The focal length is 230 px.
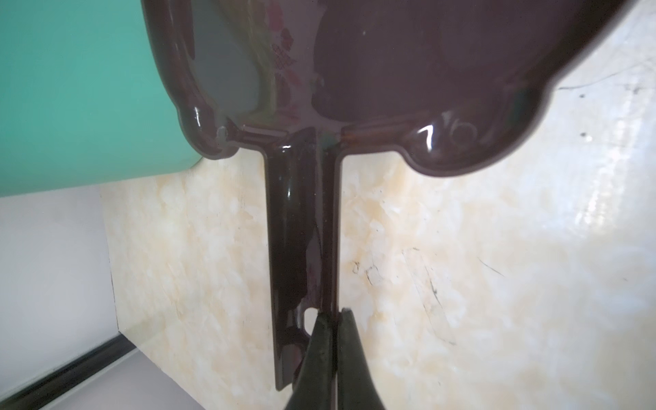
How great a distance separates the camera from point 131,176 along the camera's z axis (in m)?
0.201

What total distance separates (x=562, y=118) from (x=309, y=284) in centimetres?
15.0

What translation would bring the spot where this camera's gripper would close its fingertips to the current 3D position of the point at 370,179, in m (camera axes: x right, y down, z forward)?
(0.030, -0.062, 0.077)

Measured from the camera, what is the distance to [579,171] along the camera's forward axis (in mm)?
120

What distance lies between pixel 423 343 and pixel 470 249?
7.8 centimetres

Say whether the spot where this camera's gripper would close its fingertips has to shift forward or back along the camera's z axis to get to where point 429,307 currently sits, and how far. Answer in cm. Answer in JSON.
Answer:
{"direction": "forward", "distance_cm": 7.1}

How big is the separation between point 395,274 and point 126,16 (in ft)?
0.849

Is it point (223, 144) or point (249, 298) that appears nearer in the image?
point (223, 144)

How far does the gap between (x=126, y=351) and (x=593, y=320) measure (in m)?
0.701

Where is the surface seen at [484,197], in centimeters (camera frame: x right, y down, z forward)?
(9.4, 0.1, 14.0)

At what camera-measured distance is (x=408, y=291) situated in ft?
0.561

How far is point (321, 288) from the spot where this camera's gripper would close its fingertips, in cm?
1.5

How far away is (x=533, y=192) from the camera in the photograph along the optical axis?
129 millimetres

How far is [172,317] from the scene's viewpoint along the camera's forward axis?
0.342 meters

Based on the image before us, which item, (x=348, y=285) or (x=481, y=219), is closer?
(x=481, y=219)

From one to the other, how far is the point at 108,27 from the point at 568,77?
27.4 cm

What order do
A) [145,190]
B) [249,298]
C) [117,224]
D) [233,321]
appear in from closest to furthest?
[249,298] → [233,321] → [145,190] → [117,224]

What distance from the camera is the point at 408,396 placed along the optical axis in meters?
0.184

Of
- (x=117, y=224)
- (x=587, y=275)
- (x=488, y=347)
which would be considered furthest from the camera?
(x=117, y=224)

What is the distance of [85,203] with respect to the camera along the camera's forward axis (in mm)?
405

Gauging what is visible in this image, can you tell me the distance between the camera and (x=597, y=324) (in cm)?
12.6

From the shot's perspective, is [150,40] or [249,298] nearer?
[150,40]

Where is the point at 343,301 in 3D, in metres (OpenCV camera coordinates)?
(0.011, 0.085, 0.198)

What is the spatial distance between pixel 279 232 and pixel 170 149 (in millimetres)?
179

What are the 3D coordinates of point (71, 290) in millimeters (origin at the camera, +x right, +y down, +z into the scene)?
(-463, 159, 408)

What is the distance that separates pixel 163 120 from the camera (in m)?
0.191

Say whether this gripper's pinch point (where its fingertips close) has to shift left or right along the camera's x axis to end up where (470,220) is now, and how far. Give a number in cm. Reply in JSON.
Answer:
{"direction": "right", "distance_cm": 8.9}
